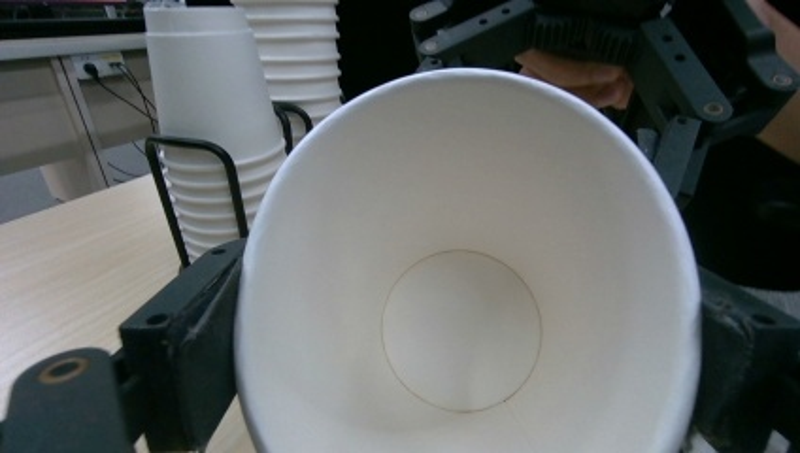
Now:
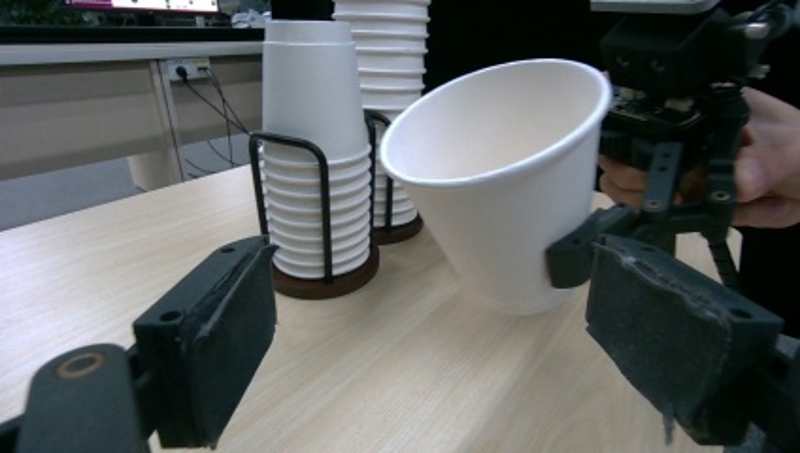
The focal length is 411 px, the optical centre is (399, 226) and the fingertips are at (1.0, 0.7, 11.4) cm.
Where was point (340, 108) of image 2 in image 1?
[243, 103]
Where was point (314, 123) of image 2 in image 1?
[214, 122]
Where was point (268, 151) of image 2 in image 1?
[169, 156]
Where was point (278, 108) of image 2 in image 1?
[172, 109]
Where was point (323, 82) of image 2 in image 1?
[219, 75]
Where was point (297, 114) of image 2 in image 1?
[193, 113]
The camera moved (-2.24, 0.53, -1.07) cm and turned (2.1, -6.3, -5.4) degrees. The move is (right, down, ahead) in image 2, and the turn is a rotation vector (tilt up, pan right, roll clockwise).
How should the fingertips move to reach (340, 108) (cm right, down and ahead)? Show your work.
Match in image 1: (243, 103)
Lens distortion: small
Without the rotation = (243, 103) rotated by (-2.1, 6.3, 5.4) degrees = (305, 112)
Parallax in x = 305 - 340 = -35 px
Pixels from centre = 305 - 399 = -94 px
Depth = (focal length * move right - pixels from centre * move ahead) / parallax = (411 * (-2.24) - (-94) * (-1.07)) / (-35) = (-920.64 - 100.58) / (-35) = -1021.22 / (-35) = 29.2 cm
Right of the camera = (x - centre x) * depth / focal length = (340 - 399) * 29.2 / 411 = -4.2 cm
Down from the camera = (y - centre y) * depth / focal length = (108 - 226) * 29.2 / 411 = -8.4 cm
Offset = (right, down, depth) - fingertips = (-4.2, -8.4, 29.2) - (1.0, 0.7, 11.4) = (-5.2, -9.1, 17.8) cm
Between the fingers? no
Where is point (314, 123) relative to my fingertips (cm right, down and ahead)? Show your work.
Match in image 1: (214, 122)
Lens distortion: small
Without the rotation = (214, 122) rotated by (-2.1, 6.3, 5.4) degrees = (277, 128)
Parallax in x = 277 - 314 = -37 px
Pixels from centre = 277 - 399 = -122 px
Depth = (focal length * move right - pixels from centre * move ahead) / parallax = (411 * (-2.24) - (-122) * (-1.07)) / (-37) = (-920.64 - 130.54) / (-37) = -1051.18 / (-37) = 28.4 cm
Right of the camera = (x - centre x) * depth / focal length = (314 - 399) * 28.4 / 411 = -5.9 cm
Down from the camera = (y - centre y) * depth / focal length = (123 - 226) * 28.4 / 411 = -7.1 cm
Offset = (right, down, depth) - fingertips = (-5.9, -7.1, 28.4) - (1.0, 0.7, 11.4) = (-6.9, -7.8, 17.0) cm
Between the fingers? no
